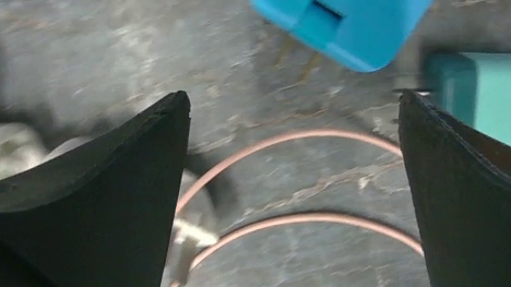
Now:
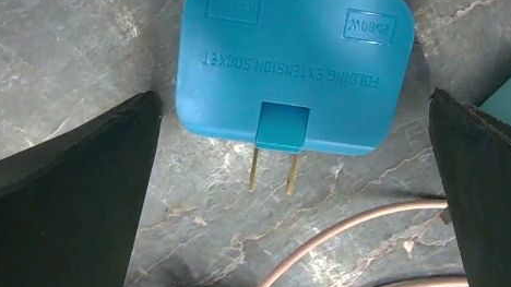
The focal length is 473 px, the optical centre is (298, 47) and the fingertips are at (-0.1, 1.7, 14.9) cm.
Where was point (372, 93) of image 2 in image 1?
[391, 23]
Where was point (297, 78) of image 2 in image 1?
out of view
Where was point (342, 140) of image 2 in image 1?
[354, 52]
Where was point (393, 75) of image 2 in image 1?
[411, 17]
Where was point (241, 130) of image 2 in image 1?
[288, 15]
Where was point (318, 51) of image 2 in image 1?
out of view
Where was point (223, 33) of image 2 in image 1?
out of view
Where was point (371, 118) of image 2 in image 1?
[383, 42]
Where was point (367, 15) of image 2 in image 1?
out of view
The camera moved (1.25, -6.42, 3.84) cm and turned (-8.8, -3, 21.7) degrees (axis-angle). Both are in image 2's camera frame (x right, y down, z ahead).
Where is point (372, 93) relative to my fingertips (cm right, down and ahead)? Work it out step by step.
Same point in image 1: (391, 23)
Lens distortion: small
Corrected for the turn = (391, 23) rotated by (8.8, 3, -21.7) degrees = (389, -89)
Disparity in y = -89 - 93 = -182 px
Pixels from centre = -89 - 47 = -136 px
Depth = (focal length × move down - pixels from centre × move ahead) / disparity = (473 × (-6.42) - (-136) × 3.84) / (-182) = (-3036.66 - (-522.24)) / (-182) = -2514.42 / (-182) = 13.8 cm
Right of the camera = (x - centre x) × depth / focal length = (372 - 298) × 13.8 / 473 = 2.2 cm
Down from the camera = (y - centre y) × depth / focal length = (93 - 47) × 13.8 / 473 = 1.3 cm
From the fingertips = (right, down, depth) - fingertips = (2.2, 1.3, 13.8) - (-0.1, 1.7, 14.9) = (2.3, -0.4, -1.1) cm
Between the fingers? maybe
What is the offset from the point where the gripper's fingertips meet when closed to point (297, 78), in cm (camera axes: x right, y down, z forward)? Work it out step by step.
Same point in image 1: out of view, so can't triangulate
Depth ≈ 13.5 cm
Right of the camera = (x - centre x) × depth / focal length = (297 - 298) × 13.5 / 473 = 0.0 cm
Down from the camera = (y - centre y) × depth / focal length = (78 - 47) × 13.5 / 473 = 0.9 cm
From the fingertips = (right, down, depth) - fingertips = (0.0, 0.9, 13.5) - (-0.1, 1.7, 14.9) = (0.1, -0.8, -1.4) cm
Between the fingers? maybe
